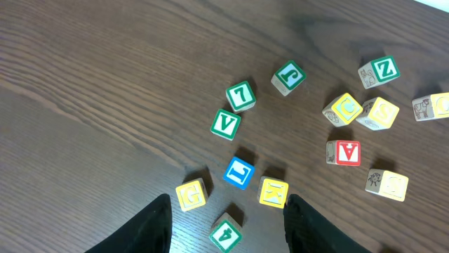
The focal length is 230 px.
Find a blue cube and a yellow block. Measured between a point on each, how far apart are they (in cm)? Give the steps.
Blue cube: pixel (237, 176), depth ~ 27.2 cm
Yellow block: pixel (191, 192), depth ~ 27.2 cm
Gap in the image plane ~ 5.9 cm
Depth gap = 27.2 - 27.2 = 0.0 cm
Total distance = sqrt(gap in the image plane**2 + depth gap**2) = sqrt(5.9**2 + 0.0**2) = 5.9 cm
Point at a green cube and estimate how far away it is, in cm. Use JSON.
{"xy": [225, 236], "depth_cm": 26.5}
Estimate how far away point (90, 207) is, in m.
0.30
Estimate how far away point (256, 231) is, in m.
0.29
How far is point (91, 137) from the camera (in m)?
0.31
